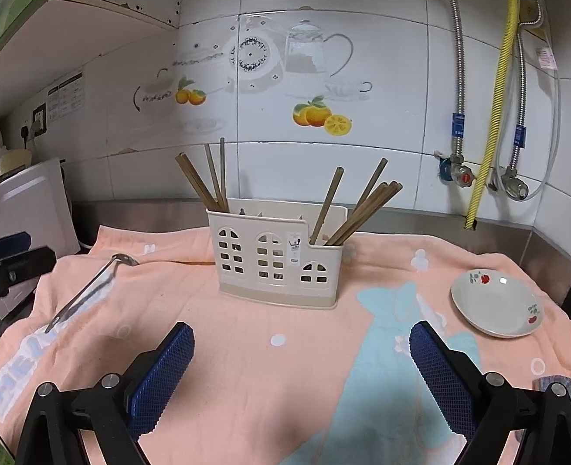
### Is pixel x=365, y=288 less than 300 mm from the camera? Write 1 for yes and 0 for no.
0

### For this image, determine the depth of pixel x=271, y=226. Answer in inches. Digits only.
13.5

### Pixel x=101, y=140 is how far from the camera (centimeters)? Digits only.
48.4

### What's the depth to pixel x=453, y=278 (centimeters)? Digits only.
42.0

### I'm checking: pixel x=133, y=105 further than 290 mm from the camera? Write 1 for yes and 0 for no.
1

